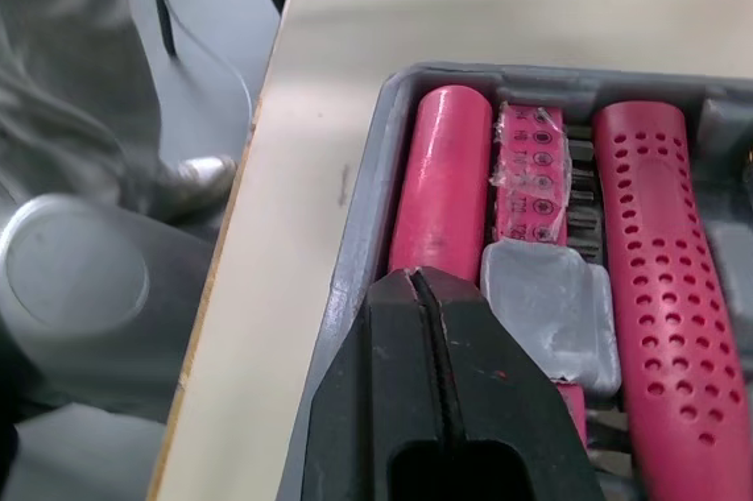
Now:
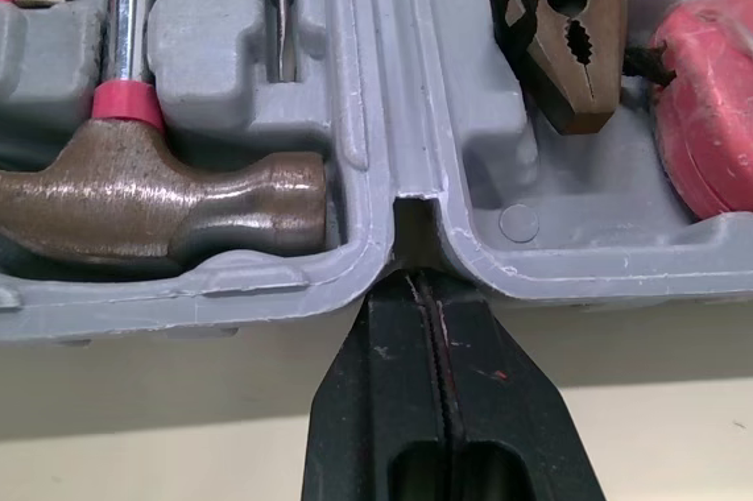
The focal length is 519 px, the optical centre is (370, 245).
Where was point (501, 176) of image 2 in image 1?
out of view
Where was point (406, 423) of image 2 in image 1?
on the gripper
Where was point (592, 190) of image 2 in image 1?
out of view
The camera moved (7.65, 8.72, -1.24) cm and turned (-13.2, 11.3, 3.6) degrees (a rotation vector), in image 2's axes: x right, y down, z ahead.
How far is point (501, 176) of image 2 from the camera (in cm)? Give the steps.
Same point in image 1: out of view, so can't triangulate
Estimated depth ≈ 9.9 cm
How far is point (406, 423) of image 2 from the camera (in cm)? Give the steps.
Same point in image 1: it moves with the camera, so can't triangulate
Estimated depth ≈ 5.8 cm
